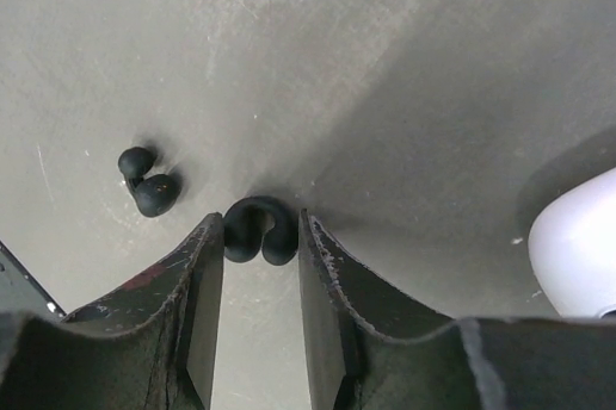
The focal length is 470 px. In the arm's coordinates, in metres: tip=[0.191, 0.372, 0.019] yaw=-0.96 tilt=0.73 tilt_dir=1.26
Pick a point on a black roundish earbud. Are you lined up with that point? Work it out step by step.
Black roundish earbud: pixel (246, 234)
Going straight down, the gripper lands at: (268, 218)
Error right in the image ≈ -0.005 m
Error up in the image ≈ -0.004 m
Image right, in the arm's axes = (cos(yaw), sin(yaw)) = (cos(-0.96), sin(-0.96)) = (0.574, -0.819)
Image up, in the arm's axes = (-sin(yaw), cos(yaw)) = (0.819, 0.574)
Move = error right × image right + error up × image up = -0.005 × (0.574, -0.819) + (-0.004) × (0.819, 0.574) = (-0.006, 0.002) m
Goal = tip + move = (0.191, 0.372) + (-0.006, 0.002) = (0.185, 0.374) m
Distance to move = √((-0.006)² + 0.002²) = 0.006 m
Lined up (within 0.02 m)? 0.006 < 0.02, so yes
